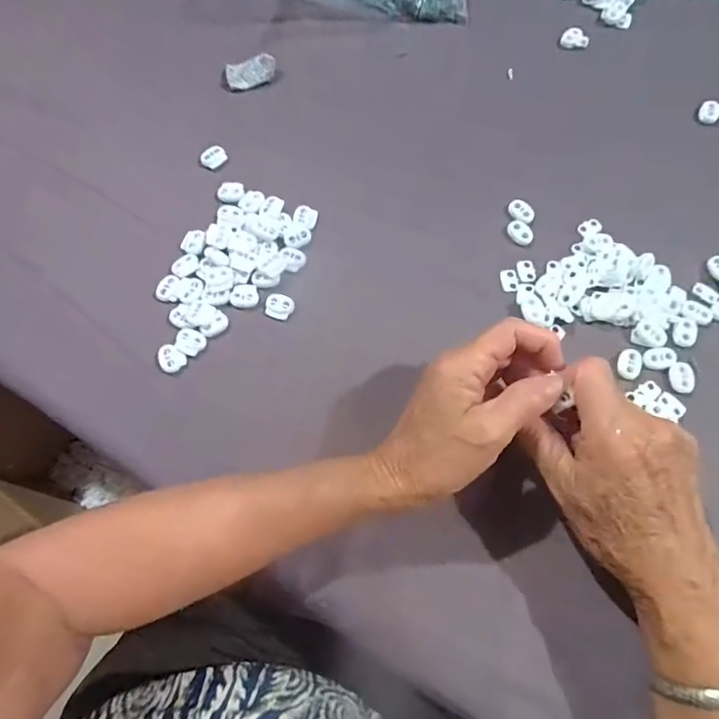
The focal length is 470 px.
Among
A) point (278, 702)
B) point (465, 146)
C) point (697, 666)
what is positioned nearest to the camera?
point (697, 666)

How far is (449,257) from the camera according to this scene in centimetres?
72.2

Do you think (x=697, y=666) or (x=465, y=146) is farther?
(x=465, y=146)

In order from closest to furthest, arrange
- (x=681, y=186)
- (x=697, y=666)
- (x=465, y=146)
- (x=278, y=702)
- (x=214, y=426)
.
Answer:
(x=697, y=666) → (x=278, y=702) → (x=214, y=426) → (x=681, y=186) → (x=465, y=146)

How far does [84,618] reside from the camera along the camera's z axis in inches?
10.42

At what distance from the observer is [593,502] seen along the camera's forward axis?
0.25m

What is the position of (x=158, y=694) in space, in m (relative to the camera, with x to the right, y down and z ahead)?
(-0.139, 0.232, 0.328)

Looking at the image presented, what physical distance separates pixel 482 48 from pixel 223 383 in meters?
0.56

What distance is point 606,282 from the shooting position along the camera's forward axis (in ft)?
1.19

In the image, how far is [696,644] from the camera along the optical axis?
232 millimetres

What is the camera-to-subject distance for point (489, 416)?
0.821 ft

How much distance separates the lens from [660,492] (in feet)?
0.80

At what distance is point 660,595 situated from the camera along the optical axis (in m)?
0.24

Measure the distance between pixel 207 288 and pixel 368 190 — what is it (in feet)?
1.20

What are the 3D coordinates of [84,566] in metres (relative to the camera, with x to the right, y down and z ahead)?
(-0.152, 0.115, 0.263)

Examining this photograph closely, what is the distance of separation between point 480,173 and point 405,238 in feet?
0.46

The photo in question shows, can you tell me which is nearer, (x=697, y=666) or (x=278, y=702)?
(x=697, y=666)

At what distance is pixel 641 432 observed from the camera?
0.800 feet

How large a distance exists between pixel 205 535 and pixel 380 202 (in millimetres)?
533

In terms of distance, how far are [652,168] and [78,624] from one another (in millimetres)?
748

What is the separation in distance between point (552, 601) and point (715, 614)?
9.37 inches

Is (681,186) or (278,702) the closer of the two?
(278,702)

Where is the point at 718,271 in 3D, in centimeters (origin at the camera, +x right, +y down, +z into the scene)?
(27.4, -6.7, 36.2)
